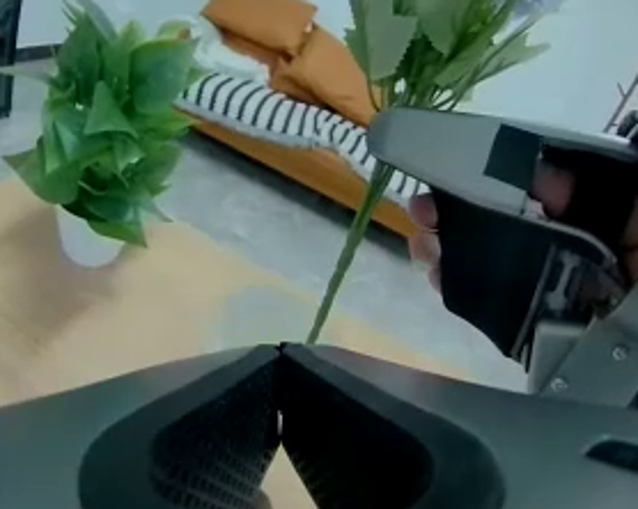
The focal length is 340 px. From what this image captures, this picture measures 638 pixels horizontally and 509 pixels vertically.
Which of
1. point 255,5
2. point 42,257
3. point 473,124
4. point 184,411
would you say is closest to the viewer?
point 184,411

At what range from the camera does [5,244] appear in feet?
1.139

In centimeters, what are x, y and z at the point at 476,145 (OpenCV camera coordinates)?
(5.8, -3.7, 11.8)

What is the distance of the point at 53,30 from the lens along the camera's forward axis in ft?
4.561

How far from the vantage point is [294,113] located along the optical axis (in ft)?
4.727

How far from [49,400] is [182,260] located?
1.443 feet

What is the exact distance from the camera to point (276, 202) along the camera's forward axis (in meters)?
1.588

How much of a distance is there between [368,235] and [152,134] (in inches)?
58.56

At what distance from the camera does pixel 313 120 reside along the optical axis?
1480 millimetres

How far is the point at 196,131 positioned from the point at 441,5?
1.810m

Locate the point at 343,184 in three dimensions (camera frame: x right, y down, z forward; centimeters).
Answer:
(10.6, -29.5, 146.3)

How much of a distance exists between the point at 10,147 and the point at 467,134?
59.74 inches

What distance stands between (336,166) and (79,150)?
1268mm

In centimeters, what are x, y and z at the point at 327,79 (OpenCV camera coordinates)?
(5.3, -85.0, 154.5)

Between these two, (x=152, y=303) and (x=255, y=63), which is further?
(x=255, y=63)

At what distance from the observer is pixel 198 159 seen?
5.026 ft

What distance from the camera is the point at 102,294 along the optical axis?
38.9 cm

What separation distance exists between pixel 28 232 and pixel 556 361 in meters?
0.541

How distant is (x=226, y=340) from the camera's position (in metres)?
0.441

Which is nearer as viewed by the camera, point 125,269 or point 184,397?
point 184,397

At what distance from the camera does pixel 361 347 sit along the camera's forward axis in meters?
0.549

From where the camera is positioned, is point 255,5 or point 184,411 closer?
point 184,411

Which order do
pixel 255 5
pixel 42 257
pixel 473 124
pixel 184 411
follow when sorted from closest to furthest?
pixel 184 411 → pixel 473 124 → pixel 42 257 → pixel 255 5
